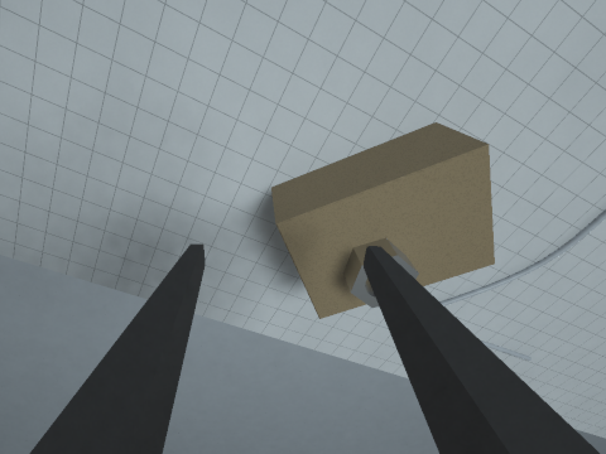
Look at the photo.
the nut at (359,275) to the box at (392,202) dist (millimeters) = 42
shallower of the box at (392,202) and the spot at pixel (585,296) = box at (392,202)
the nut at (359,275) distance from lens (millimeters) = 170
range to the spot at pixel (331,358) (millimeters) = 1428
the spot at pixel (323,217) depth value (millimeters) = 169
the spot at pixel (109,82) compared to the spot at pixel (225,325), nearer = spot at pixel (109,82)
